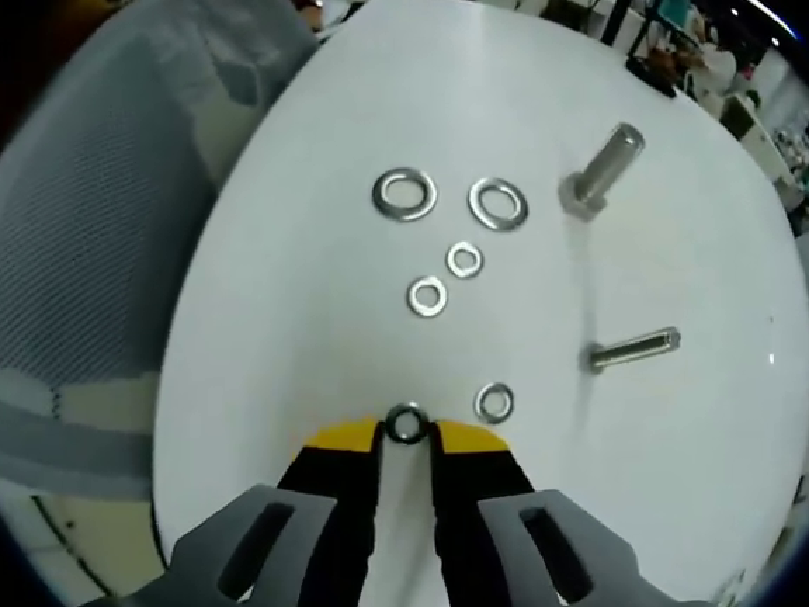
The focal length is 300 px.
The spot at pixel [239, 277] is 0.0 cm above the table.
